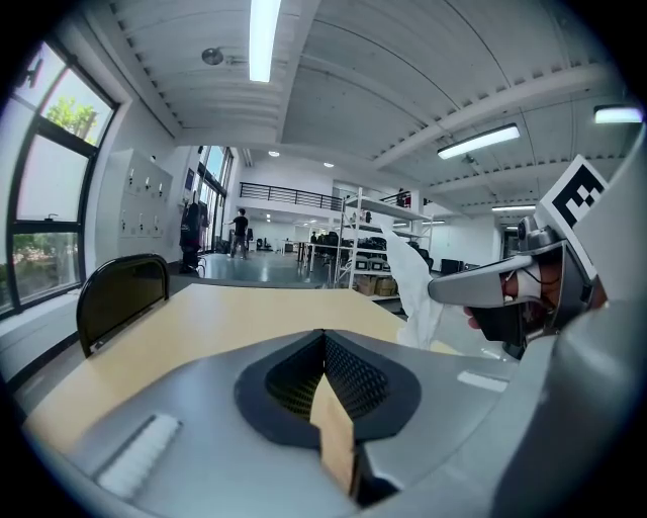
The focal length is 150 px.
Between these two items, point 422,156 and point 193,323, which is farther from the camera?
point 422,156

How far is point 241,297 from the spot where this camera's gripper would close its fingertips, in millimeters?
658

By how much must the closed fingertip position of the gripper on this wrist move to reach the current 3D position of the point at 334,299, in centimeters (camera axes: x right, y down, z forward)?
(4.6, 16.2, 64.6)

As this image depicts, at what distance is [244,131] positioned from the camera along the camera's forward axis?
1.804 metres

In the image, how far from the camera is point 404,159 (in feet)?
7.713

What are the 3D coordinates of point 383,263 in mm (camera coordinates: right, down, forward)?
(1077, 106, 2621)

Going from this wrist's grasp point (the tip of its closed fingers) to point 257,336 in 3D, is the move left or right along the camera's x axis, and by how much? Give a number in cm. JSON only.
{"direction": "left", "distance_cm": 19.7}

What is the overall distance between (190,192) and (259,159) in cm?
241.1

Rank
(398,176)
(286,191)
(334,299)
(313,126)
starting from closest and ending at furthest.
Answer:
(334,299) → (313,126) → (398,176) → (286,191)

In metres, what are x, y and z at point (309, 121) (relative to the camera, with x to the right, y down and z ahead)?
(-0.194, -1.943, 1.750)

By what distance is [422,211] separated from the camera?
10.639 feet

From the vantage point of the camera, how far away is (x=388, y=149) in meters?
2.175

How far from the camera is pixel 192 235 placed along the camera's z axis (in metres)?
2.097

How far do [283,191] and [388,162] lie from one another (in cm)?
315.8

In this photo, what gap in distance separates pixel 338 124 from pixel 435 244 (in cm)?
555.6

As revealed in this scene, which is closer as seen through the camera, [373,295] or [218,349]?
[218,349]

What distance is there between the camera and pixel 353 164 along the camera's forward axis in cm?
255.1

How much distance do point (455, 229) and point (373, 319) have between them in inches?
249.50

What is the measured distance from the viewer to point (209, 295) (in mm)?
585

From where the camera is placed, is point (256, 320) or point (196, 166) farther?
point (196, 166)

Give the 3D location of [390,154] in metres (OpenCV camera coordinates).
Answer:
(1.152, -1.774, 2.196)

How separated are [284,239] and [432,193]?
4.562 metres

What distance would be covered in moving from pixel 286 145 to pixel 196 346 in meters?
2.737

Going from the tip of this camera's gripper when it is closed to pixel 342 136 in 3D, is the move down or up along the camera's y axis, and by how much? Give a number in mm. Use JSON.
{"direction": "up", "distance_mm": 1971}

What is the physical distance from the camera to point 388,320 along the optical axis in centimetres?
55.7

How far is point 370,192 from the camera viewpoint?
5.280 metres

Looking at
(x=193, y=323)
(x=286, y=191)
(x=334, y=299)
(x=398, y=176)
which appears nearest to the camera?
(x=193, y=323)
